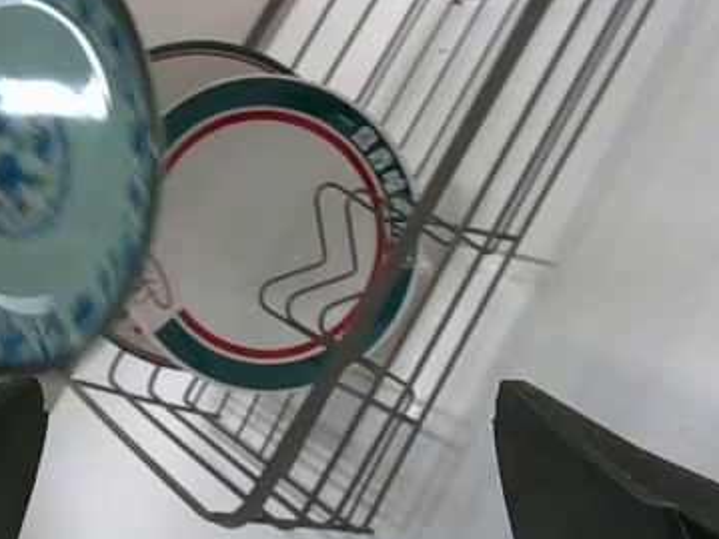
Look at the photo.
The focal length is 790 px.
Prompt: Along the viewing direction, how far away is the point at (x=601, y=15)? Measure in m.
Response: Approx. 0.497 meters

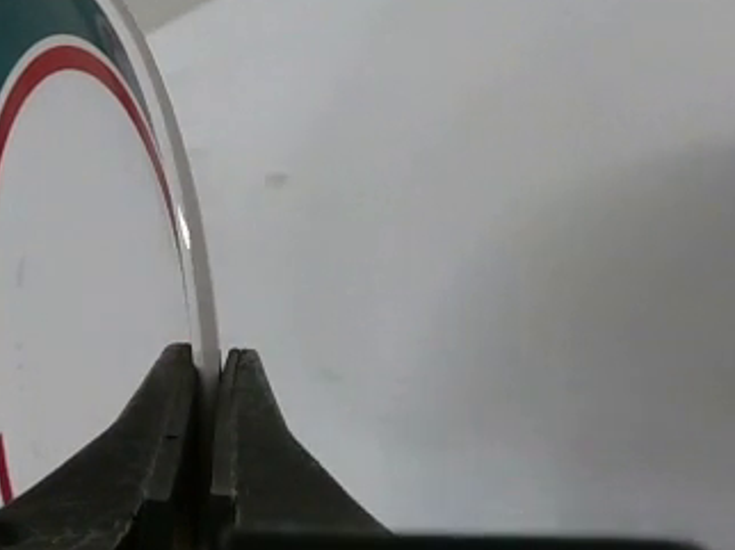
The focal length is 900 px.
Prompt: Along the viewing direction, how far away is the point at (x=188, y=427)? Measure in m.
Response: Approx. 0.104 meters

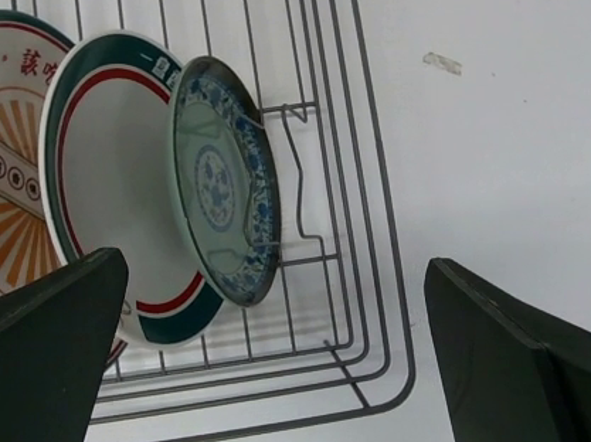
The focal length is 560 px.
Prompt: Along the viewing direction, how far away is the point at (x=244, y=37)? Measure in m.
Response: Approx. 0.420 meters

